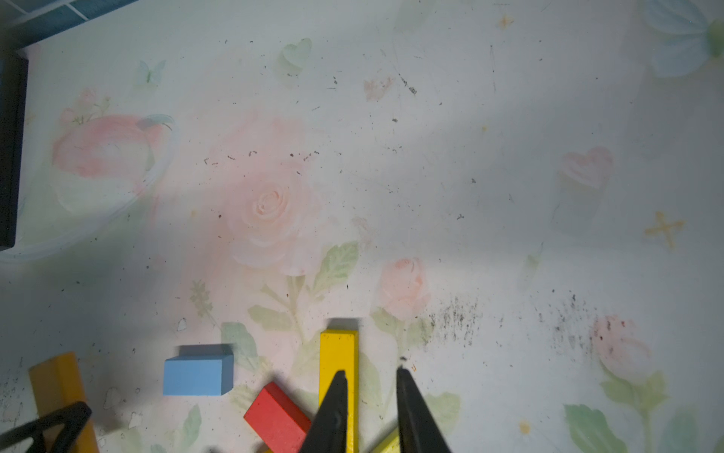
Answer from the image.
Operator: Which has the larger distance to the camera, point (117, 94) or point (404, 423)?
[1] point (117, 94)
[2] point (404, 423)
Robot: 1
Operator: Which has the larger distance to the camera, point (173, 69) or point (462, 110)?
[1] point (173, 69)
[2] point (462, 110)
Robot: 1
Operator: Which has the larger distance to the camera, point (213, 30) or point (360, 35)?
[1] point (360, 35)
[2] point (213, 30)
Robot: 2
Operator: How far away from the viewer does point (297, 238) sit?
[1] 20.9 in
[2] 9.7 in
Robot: 2
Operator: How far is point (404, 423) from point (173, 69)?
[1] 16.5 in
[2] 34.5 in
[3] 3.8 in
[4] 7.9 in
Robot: 1
